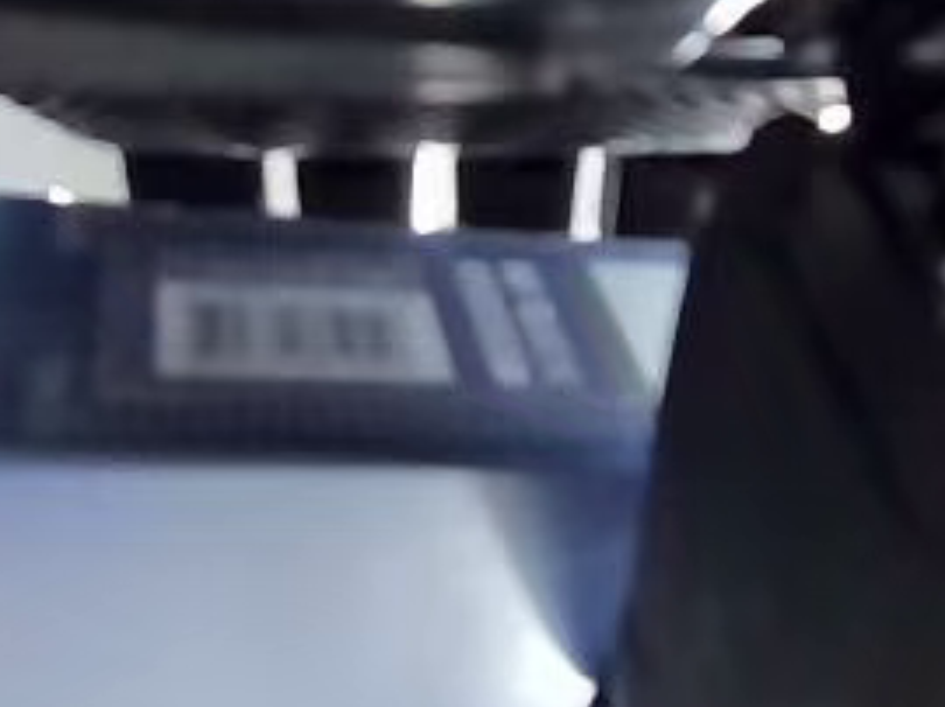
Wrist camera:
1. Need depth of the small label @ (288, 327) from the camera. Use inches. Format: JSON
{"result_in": 3.0}
